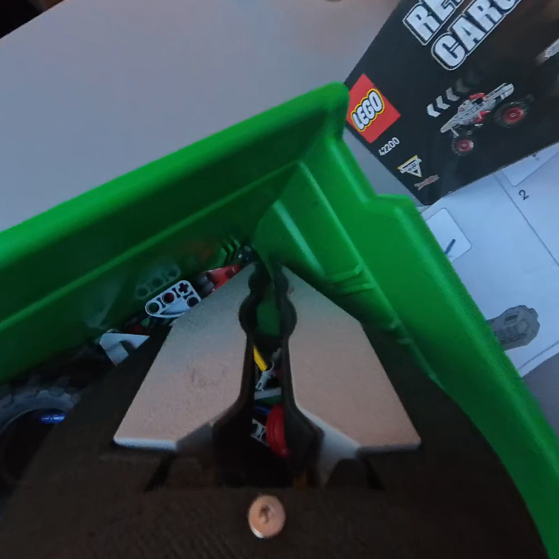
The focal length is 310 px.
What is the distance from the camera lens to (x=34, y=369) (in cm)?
12.3

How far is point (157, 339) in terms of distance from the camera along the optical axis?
0.088 meters

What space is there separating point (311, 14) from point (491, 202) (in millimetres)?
163

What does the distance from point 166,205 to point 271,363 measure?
107mm

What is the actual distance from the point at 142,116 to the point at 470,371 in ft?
0.615

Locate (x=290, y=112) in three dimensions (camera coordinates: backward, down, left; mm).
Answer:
(-78, -39, -2)

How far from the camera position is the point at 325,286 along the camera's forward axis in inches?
5.05

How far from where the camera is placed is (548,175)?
20.7cm

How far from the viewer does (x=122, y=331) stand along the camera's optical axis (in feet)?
0.474

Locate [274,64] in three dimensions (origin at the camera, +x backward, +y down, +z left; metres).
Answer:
(-0.196, -0.127, 0.003)

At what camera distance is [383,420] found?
67 millimetres

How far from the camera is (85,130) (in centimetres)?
16.0

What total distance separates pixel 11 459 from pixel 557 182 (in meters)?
0.319

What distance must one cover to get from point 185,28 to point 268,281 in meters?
0.151

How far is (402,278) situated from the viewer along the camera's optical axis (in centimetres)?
9.5

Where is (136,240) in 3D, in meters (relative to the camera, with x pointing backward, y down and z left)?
(-0.084, -0.010, 0.038)

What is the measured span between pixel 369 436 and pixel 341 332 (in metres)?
0.033

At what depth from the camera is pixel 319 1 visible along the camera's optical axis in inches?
8.29
